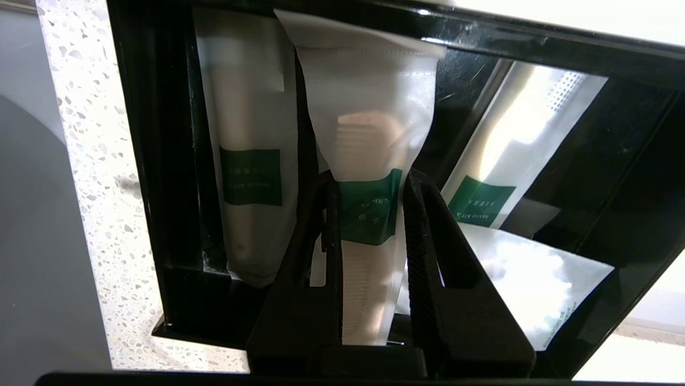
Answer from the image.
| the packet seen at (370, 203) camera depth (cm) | 12.5 |
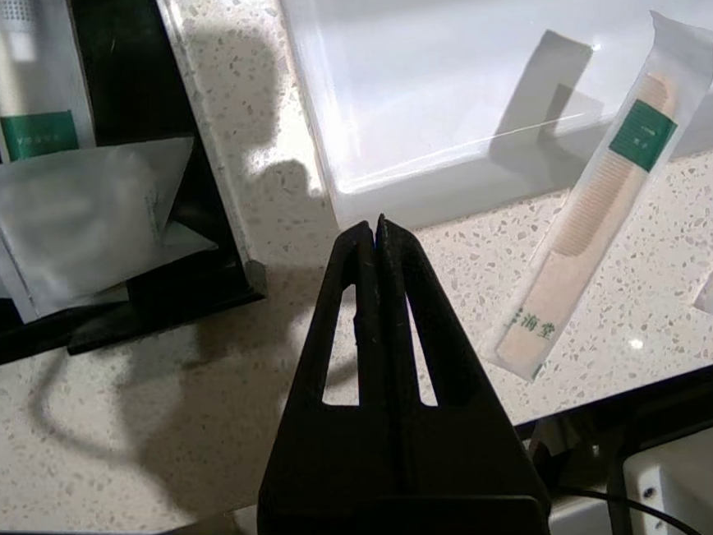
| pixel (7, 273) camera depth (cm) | 21.9 |
